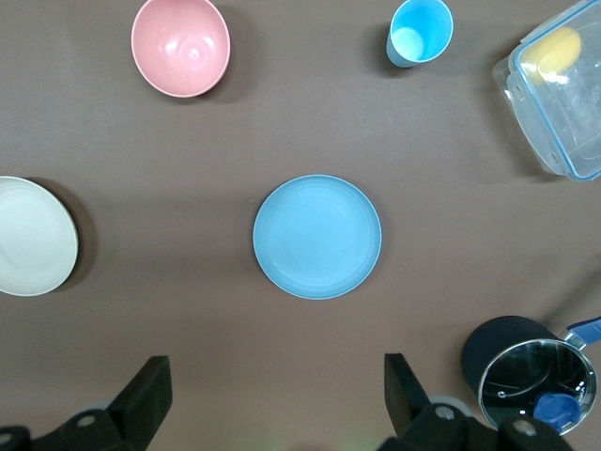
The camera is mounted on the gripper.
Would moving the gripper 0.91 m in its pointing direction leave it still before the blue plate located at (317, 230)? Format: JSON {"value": false}
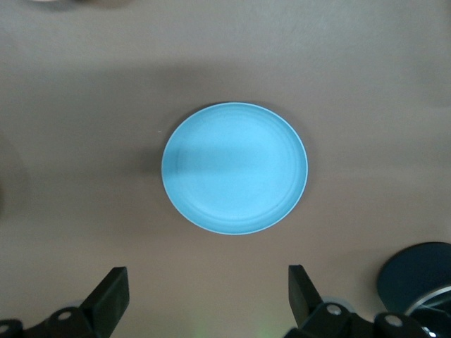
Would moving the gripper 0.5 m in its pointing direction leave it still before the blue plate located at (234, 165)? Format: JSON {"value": false}
